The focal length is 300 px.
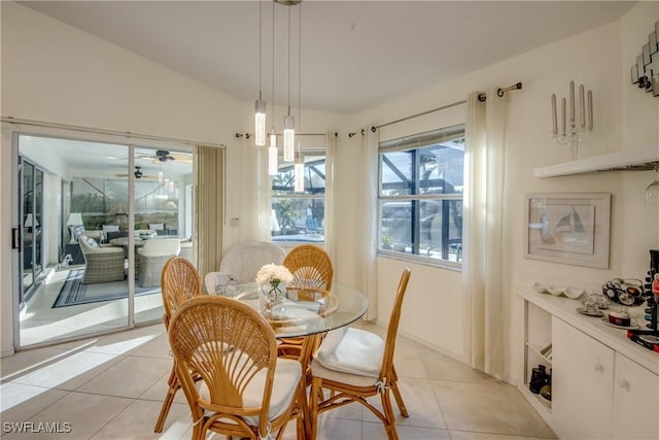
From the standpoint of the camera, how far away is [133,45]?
302 centimetres

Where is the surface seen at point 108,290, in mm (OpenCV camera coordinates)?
(-2540, 805, 3436)

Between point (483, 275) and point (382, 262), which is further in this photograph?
point (382, 262)

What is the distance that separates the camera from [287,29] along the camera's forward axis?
234cm

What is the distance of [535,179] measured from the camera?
229 cm

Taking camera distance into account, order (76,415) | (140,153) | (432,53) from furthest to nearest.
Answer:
(140,153), (432,53), (76,415)

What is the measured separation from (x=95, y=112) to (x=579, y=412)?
4.50m

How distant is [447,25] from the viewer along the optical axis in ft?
7.02

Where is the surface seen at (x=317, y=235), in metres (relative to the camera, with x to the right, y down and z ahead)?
(-0.17, 0.22, 4.17)

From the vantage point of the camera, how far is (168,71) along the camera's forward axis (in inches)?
134

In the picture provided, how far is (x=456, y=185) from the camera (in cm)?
294

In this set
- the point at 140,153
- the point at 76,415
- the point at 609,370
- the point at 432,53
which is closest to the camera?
the point at 609,370

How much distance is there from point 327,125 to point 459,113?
5.87 feet

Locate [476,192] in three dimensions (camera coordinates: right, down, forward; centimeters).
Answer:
(126, -24, 256)

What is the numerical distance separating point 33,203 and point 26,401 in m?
1.80

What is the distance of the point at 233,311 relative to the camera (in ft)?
3.89

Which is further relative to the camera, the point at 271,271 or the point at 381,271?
the point at 381,271

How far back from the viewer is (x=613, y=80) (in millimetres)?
1936

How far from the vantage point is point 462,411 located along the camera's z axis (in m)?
2.07

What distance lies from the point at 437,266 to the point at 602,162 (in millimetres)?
1714

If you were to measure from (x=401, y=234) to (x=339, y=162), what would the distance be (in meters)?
1.27

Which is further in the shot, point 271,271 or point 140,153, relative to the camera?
point 140,153

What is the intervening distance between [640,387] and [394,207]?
2.54 meters
